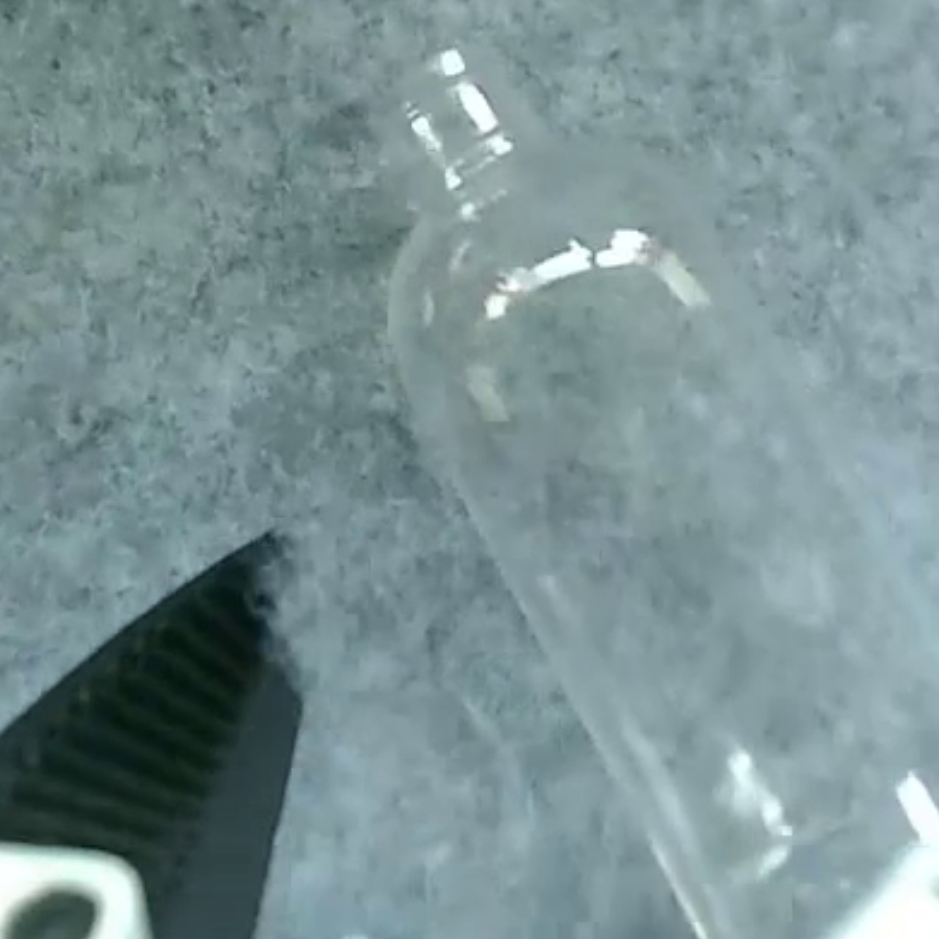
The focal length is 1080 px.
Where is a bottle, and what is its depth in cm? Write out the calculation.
Position in the image: (622, 429)
Edge pixels: (501, 569), (813, 397)
Size in the image = √((813 - 501)² + (569 - 397)²) = 356 px
True size ≈ 5.1 cm
Distance from the camera = focal length · true size / size in the image = 1080 · 5.1 / 356 = 15.5 cm
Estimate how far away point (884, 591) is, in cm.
15.2
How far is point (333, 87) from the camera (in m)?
0.152
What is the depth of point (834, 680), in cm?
15.0
